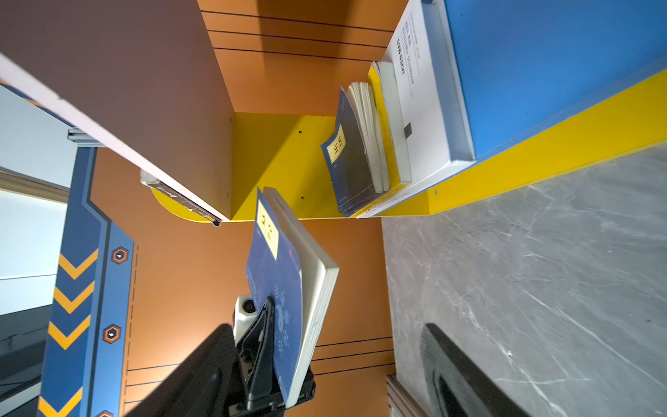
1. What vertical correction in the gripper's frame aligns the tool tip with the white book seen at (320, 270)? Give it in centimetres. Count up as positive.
-3.1
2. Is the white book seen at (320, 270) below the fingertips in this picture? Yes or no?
No.
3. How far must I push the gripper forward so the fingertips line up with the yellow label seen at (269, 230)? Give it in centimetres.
15.8
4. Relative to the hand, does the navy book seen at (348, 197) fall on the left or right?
right
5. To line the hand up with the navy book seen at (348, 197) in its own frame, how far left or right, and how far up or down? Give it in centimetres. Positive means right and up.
[4.1, -7.7]
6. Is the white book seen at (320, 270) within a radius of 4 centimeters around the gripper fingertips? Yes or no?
No.
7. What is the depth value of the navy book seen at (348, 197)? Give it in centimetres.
38.0
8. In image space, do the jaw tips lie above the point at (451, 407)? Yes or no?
Yes.
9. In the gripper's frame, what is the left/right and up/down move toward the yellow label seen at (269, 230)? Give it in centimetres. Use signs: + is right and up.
[-5.9, -5.6]
